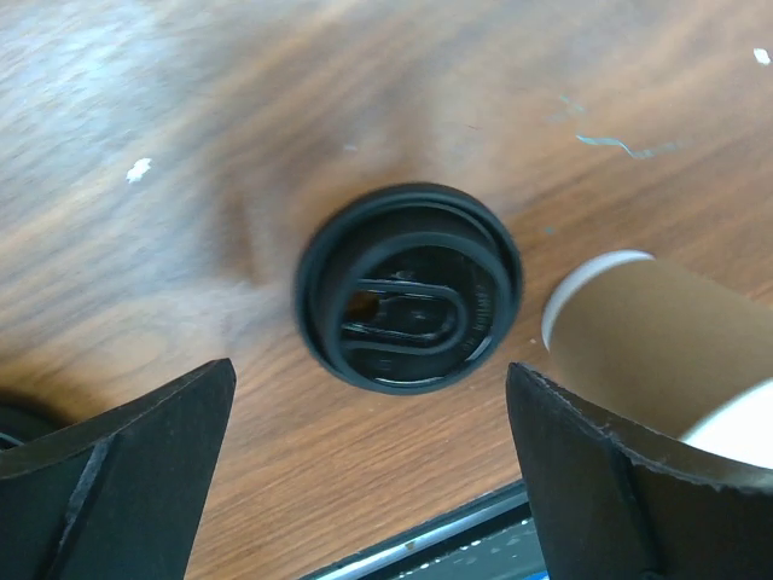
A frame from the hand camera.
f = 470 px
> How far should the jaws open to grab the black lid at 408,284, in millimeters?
88 mm
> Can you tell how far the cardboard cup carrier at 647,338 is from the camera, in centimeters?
15 cm
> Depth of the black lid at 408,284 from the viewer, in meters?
0.16 m
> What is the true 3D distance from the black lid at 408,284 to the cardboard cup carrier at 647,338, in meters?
0.08 m
